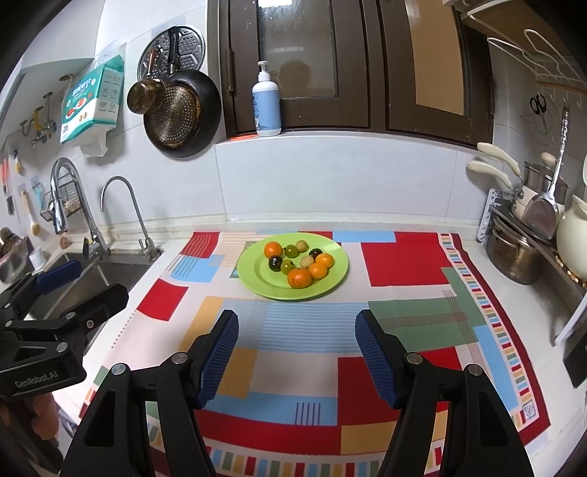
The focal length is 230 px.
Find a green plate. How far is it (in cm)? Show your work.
Location: (255, 274)
Opposite edges: (237, 271), (348, 262)
Apparent span = sqrt((348 - 237)^2 + (271 - 262)^2) = 111 px
Real span: about 21.7 cm
Distance from the camera = focal length * real span / apparent span = 230 * 21.7 / 111 = 45.0 cm
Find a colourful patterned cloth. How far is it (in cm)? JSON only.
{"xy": [298, 406], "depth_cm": 22.6}
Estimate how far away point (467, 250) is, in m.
0.470
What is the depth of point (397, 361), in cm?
7.2
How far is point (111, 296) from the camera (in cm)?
10.1
